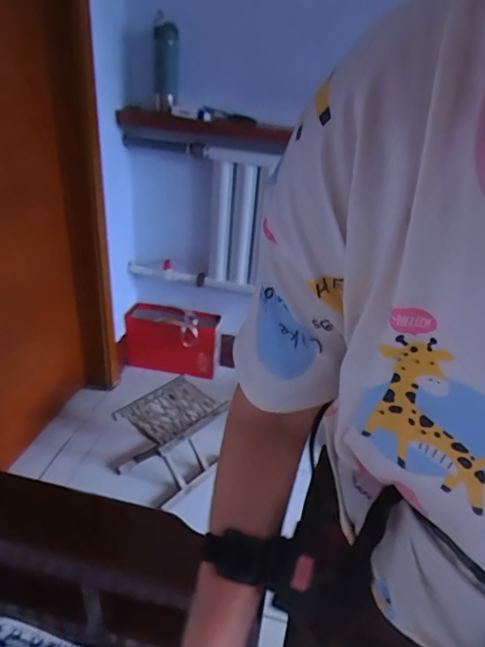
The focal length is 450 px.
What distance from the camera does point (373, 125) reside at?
0.658 ft

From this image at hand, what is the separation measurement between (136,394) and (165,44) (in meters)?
1.24

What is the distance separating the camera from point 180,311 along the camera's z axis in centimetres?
191.0

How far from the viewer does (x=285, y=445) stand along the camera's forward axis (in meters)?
0.39

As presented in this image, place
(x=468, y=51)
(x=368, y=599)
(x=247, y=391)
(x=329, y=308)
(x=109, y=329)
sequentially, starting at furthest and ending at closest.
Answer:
(x=109, y=329) > (x=368, y=599) > (x=247, y=391) > (x=329, y=308) > (x=468, y=51)

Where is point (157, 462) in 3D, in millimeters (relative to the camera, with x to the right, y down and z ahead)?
(-279, 454, 1477)

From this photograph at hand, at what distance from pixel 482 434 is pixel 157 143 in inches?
61.22

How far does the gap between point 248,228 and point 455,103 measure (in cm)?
146.3

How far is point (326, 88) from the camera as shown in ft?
0.73

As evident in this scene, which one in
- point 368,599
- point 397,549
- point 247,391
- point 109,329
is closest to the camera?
point 247,391

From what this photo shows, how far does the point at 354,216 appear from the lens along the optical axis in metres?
0.22

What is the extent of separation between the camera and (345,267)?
0.24 m

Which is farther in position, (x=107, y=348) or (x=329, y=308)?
(x=107, y=348)

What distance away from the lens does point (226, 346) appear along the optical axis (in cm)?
198.6

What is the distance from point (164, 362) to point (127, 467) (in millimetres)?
567

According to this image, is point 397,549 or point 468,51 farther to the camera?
point 397,549

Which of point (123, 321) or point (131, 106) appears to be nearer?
point (131, 106)

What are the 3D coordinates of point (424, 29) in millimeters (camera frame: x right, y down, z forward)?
(75, -122, 187)

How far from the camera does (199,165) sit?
5.192ft

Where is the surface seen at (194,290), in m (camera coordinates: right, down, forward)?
(-0.192, -0.131, 1.816)

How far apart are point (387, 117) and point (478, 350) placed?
0.374 ft

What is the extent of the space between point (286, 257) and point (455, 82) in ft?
0.37

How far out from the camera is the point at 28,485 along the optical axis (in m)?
0.65
